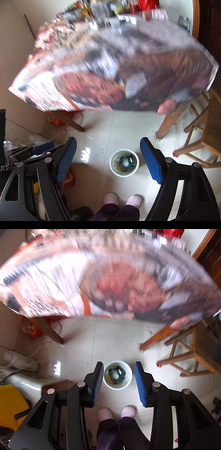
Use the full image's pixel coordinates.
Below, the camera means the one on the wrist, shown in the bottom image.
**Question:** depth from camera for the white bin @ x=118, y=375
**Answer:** Its depth is about 70.0 cm.

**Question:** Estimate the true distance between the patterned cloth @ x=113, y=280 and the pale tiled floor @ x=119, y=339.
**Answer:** Approximately 69.8 cm.

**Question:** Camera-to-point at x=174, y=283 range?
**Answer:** It's about 16.5 cm away.

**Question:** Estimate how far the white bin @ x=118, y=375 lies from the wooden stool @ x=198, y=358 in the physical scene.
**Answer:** Roughly 53.1 cm in a straight line.

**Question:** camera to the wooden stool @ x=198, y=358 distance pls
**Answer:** Around 42.1 cm.

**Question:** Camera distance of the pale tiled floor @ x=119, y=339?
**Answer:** It's about 87.1 cm away.

